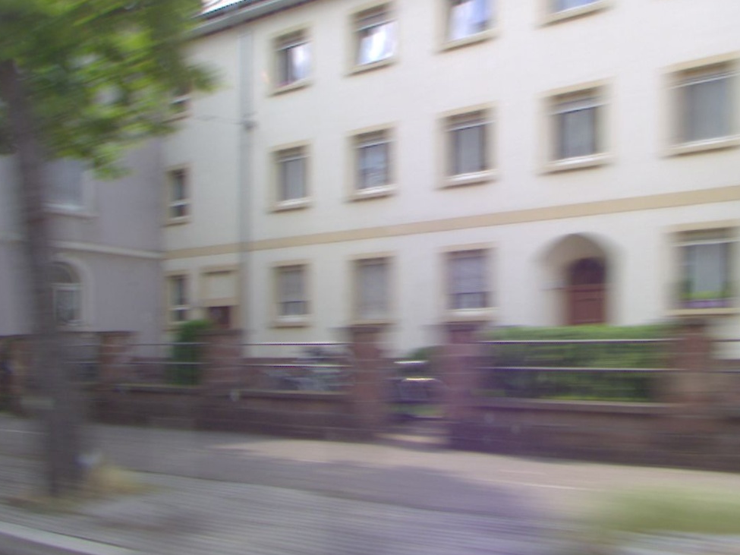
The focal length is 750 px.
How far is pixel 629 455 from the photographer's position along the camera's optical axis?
8.05 m

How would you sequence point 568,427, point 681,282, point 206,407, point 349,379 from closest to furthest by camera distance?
1. point 568,427
2. point 349,379
3. point 206,407
4. point 681,282

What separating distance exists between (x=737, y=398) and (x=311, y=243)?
11148 mm

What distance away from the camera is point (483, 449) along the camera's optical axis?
924cm

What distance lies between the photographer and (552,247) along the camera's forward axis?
15.5 meters

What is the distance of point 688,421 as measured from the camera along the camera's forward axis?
305 inches

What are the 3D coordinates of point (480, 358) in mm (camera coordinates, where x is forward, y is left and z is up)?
(9789, -1470, -1040)

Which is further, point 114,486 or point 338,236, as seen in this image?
point 338,236

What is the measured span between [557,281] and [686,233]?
3.06m

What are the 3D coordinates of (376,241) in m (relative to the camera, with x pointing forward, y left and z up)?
(18.43, -0.22, 0.83)

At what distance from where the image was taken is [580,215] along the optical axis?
15.1m

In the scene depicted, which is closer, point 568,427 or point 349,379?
point 568,427

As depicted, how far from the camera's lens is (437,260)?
56.6ft

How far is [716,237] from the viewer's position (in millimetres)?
13444

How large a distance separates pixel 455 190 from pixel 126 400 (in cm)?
812

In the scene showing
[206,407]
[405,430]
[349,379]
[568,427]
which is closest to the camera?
[568,427]

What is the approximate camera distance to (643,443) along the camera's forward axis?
7.96 m

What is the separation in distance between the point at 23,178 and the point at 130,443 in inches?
191

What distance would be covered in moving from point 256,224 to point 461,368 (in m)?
12.5

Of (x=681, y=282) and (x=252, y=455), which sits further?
(x=681, y=282)

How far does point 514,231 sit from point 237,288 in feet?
28.4

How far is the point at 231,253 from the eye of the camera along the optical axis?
21662 mm

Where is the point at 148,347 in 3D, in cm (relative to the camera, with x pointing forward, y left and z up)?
(2290, 644, -202)
